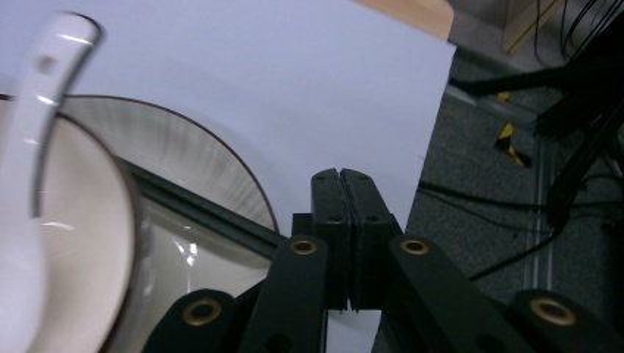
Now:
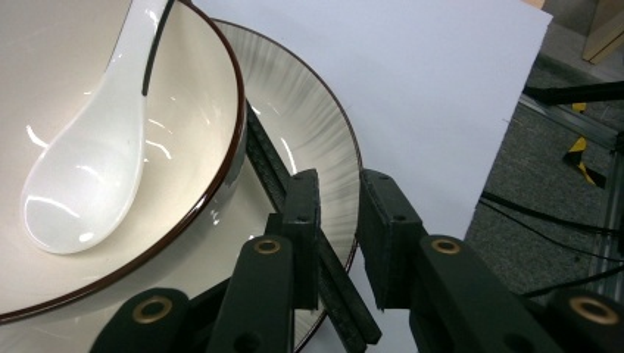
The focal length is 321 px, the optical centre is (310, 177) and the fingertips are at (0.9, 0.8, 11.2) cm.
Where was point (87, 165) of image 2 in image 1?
out of view
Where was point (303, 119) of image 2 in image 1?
[226, 188]
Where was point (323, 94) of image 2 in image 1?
[239, 168]
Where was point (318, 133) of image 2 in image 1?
[244, 199]
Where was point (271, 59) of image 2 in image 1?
[184, 134]
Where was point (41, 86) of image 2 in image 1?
out of view
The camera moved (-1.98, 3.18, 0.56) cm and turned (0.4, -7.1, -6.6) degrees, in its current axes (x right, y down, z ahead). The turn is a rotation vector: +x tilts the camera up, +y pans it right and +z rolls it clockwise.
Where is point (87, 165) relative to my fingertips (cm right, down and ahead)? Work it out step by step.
Match in image 1: out of view, so can't triangulate
Estimated depth ≈ 11.9 cm
Right of the camera = (x - centre x) * depth / focal length = (87 - 310) * 11.9 / 321 = -8.3 cm
Down from the camera = (y - centre y) * depth / focal length = (165 - 177) * 11.9 / 321 = -0.4 cm
Offset = (right, down, depth) - fingertips = (-8.3, -0.4, 11.9) - (0.9, 0.8, 11.2) = (-9.2, -1.2, 0.7) cm
Between the fingers? no
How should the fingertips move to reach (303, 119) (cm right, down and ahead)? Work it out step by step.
Match in image 1: (226, 188)
Lens distortion: small
Without the rotation = (226, 188) rotated by (-0.4, 7.1, 6.6) degrees = (266, 183)
Disparity in y = 183 - 119 = 64 px
Pixels from centre = 183 - 177 = 6 px
Depth = (focal length * move down - pixels from centre * move ahead) / disparity = (321 * 3.18 - 6 * 0.56) / 64 = (1020.78 - 3.36) / 64 = 1017.42 / 64 = 15.9 cm
Right of the camera = (x - centre x) * depth / focal length = (303 - 310) * 15.9 / 321 = -0.3 cm
Down from the camera = (y - centre y) * depth / focal length = (119 - 177) * 15.9 / 321 = -2.9 cm
Offset = (right, down, depth) - fingertips = (-0.3, -2.9, 15.9) - (0.9, 0.8, 11.2) = (-1.2, -3.7, 4.7) cm
Between the fingers? no
